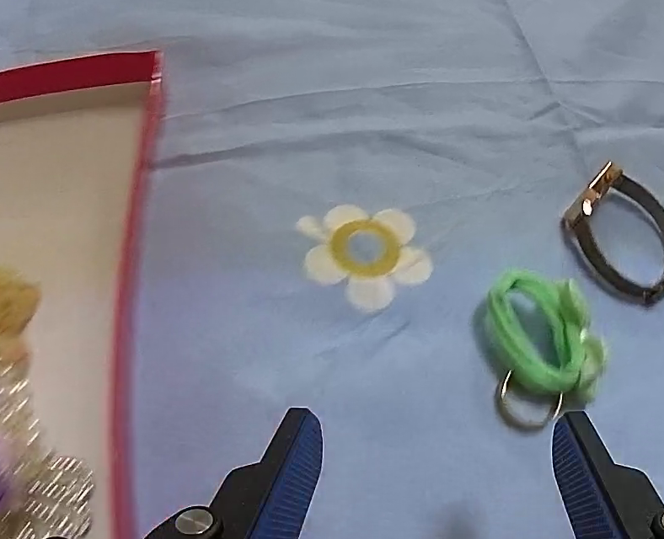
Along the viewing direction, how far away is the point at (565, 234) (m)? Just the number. 0.205
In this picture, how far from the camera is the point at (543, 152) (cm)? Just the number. 22.7
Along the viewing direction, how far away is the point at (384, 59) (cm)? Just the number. 25.0
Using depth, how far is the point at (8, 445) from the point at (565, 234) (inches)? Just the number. 9.1
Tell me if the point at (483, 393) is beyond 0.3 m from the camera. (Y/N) N
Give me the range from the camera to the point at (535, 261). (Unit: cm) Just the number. 19.8
